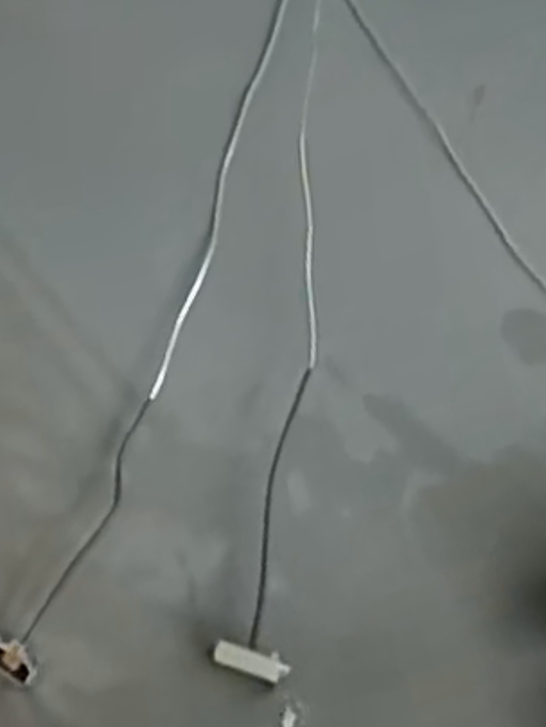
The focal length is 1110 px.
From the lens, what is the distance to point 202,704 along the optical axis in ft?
1.771

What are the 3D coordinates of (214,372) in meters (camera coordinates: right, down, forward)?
(-0.032, 0.005, 0.608)

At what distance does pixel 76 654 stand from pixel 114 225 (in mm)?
312

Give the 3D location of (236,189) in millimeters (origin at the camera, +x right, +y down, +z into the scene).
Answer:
(-22, -106, 672)

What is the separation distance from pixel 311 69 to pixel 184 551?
328mm

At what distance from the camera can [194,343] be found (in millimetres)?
617

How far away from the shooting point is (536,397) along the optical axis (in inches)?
24.51

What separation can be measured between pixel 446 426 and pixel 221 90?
0.310 m

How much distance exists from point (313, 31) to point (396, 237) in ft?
0.557

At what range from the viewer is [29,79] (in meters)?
0.754

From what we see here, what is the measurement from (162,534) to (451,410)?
172 mm

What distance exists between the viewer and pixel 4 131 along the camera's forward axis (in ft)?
2.404

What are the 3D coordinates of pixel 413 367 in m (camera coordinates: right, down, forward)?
(0.077, 0.002, 0.622)

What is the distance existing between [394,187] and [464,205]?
0.136 feet

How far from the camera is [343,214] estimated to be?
25.66 inches

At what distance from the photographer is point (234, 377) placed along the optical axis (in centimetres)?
60.6

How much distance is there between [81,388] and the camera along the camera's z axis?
1.967ft

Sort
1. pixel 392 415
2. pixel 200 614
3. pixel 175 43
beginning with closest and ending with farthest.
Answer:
pixel 200 614 → pixel 392 415 → pixel 175 43

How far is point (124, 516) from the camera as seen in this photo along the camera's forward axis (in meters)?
0.571

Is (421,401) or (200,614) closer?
(200,614)

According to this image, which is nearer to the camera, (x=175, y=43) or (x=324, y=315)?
(x=324, y=315)

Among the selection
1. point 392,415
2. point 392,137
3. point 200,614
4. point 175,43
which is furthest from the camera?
point 175,43

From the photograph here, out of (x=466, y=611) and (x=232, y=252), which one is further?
(x=232, y=252)
